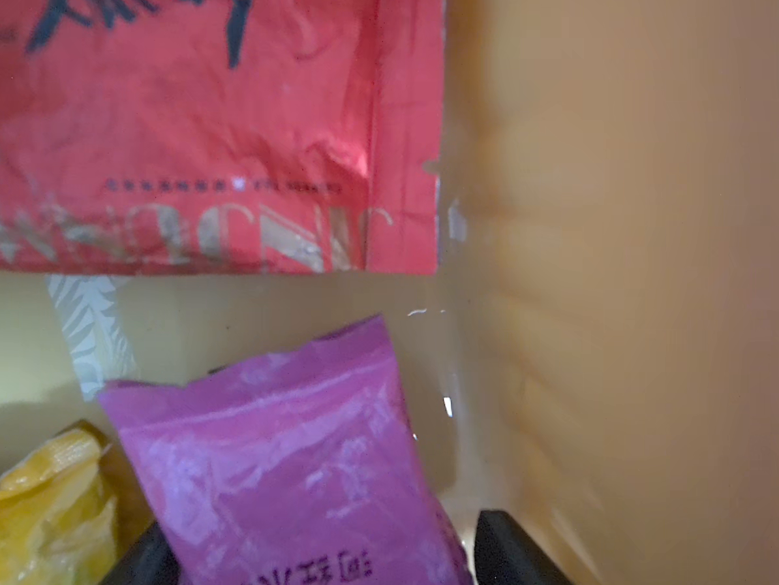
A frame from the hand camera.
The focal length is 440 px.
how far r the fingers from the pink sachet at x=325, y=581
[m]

0.021

